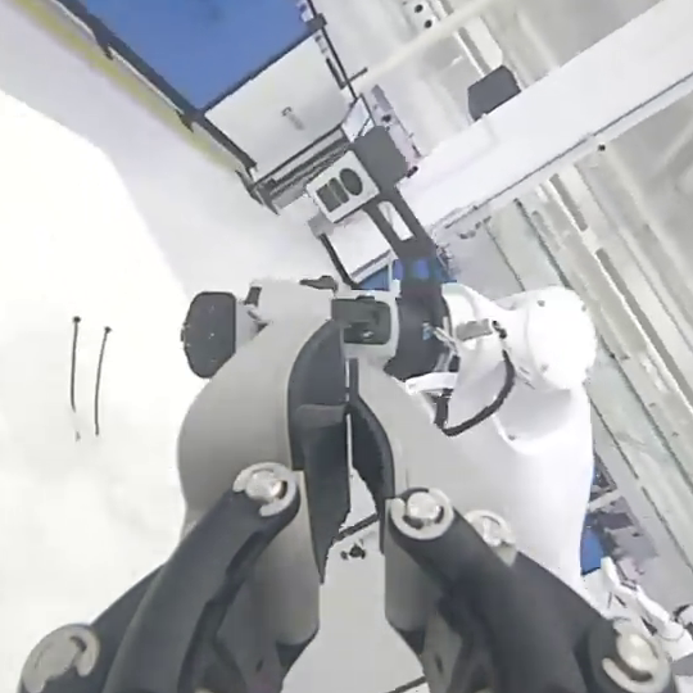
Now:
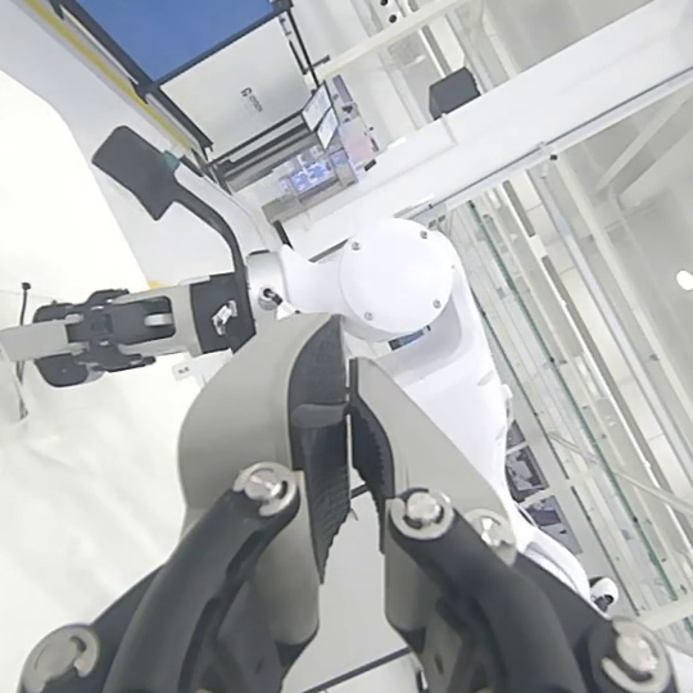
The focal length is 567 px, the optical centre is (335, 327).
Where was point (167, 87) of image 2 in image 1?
[211, 114]
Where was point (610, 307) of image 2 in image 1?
[673, 298]
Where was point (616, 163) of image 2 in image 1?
[671, 148]
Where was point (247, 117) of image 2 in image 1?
[288, 136]
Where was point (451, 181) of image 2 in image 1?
[494, 181]
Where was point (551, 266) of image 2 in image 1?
[607, 260]
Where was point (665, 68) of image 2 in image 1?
out of view
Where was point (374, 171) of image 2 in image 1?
[416, 177]
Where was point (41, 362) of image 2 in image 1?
moved
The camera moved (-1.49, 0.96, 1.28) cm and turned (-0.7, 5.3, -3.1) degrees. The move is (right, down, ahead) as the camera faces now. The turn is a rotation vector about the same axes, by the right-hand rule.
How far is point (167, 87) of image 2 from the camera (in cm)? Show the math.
Same point in image 1: (211, 114)
Lens distortion: small
Corrected for the turn = (211, 114) rotated by (0.7, -5.3, 3.1) degrees = (166, 93)
Disparity in y = 93 − 87 = 6 px, too small to triangulate
Depth ≈ 231.8 cm
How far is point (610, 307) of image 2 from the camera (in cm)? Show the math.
Same point in image 1: (673, 298)
Lens distortion: small
Corrected for the turn = (673, 298) rotated by (0.7, -5.3, 3.1) degrees = (607, 309)
Disparity in x = 607 − 610 = -3 px, too small to triangulate
Depth ≈ 372.2 cm
